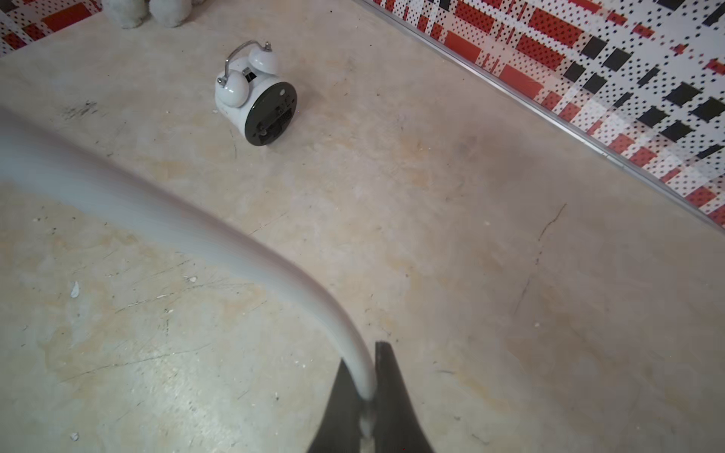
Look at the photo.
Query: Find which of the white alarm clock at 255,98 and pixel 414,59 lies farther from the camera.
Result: pixel 414,59
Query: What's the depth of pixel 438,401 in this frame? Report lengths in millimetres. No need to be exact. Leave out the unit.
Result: 235
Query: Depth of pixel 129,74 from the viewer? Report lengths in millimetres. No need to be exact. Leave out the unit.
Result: 381
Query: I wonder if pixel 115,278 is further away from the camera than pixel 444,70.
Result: No.
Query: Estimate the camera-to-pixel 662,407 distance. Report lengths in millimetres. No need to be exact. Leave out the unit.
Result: 237
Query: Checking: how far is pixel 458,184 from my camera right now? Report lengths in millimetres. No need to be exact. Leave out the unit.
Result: 324
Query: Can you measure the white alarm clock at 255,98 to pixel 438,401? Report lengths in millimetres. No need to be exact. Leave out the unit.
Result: 332
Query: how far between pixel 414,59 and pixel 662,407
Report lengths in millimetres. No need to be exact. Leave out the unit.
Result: 487
